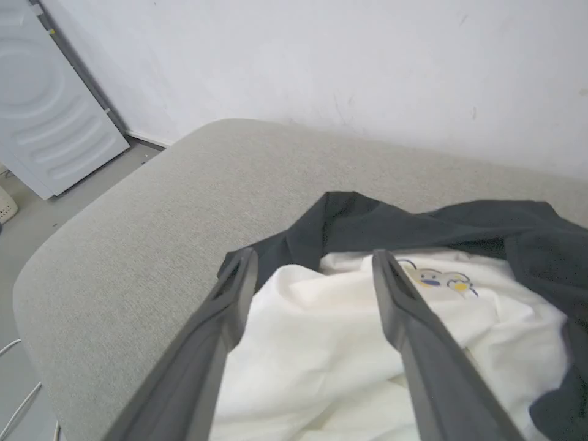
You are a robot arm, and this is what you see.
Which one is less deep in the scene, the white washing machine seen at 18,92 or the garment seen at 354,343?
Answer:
The garment.
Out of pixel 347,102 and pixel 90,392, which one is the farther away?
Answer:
Pixel 347,102.
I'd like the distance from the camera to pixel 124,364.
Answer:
11.4 in.
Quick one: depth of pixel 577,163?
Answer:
14.7 in.
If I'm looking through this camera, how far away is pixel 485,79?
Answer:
15.2 in.
